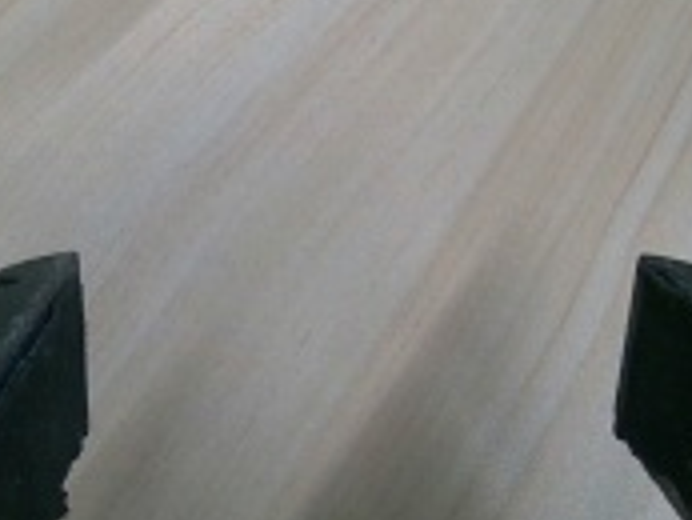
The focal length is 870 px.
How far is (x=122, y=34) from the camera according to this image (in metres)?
0.147

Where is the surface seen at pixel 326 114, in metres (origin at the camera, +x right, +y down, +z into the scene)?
(-0.004, -0.025, 0.148)

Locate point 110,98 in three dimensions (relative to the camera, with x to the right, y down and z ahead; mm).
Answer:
(-39, -27, 142)

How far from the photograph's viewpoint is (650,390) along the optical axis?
9.3 centimetres

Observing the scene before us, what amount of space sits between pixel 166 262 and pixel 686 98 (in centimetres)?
9.8

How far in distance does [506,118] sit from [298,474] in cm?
7.1

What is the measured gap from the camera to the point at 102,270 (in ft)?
0.428

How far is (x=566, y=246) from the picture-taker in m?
0.146

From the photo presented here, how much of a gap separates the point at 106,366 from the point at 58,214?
0.026 meters

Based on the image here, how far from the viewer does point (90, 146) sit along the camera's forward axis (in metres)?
0.138

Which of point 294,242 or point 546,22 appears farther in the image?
point 546,22

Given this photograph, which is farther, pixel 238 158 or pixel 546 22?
pixel 546 22

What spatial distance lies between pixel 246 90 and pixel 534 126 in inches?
1.98

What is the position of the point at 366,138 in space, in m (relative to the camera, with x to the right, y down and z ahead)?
(0.003, -0.021, 0.147)

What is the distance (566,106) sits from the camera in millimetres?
156

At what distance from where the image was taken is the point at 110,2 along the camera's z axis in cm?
14.9

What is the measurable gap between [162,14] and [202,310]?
5.5cm

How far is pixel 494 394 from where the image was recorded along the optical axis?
134 millimetres

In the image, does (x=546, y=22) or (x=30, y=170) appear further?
(x=546, y=22)

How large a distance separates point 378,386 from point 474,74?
6.0 cm

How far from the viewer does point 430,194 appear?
14.5 cm
